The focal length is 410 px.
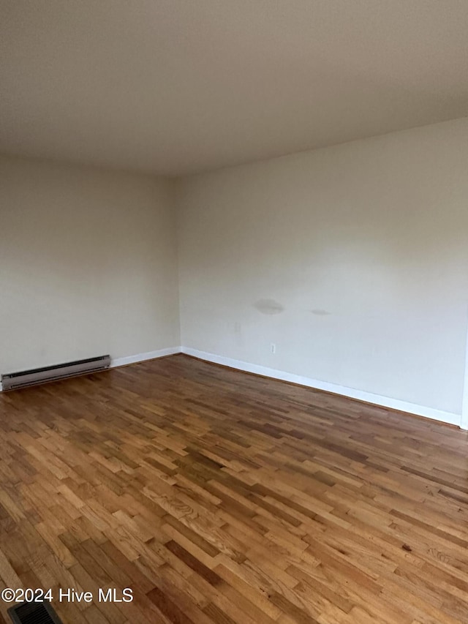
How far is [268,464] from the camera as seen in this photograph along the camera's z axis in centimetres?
277

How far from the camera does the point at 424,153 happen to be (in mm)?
3307

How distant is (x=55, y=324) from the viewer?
15.3 feet

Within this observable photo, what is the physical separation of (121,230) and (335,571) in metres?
4.41

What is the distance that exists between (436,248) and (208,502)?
2.63 meters

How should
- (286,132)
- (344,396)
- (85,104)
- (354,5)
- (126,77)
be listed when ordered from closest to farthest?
(354,5), (126,77), (85,104), (286,132), (344,396)

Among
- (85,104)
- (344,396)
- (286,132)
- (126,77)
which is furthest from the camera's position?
(344,396)

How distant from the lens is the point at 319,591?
1.73 metres

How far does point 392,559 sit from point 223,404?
2.18 m

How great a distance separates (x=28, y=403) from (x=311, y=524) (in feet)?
10.1

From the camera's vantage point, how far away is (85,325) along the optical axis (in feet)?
16.1

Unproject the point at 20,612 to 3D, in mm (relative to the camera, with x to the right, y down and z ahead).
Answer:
(-857, 1208, 1632)

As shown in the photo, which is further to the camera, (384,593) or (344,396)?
(344,396)

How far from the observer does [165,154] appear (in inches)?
163

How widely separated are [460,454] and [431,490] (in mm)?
591

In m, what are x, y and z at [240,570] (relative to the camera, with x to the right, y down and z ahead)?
(0.03, 1.18, 1.85)

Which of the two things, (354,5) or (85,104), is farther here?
(85,104)

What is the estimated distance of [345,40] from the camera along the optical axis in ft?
6.22

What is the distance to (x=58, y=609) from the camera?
166cm

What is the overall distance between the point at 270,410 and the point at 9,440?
7.15 ft

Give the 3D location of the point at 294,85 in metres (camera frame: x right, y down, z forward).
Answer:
(0.36, -1.35, 2.43)

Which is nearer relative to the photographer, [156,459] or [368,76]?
[368,76]

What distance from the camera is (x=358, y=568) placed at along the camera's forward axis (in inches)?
73.0
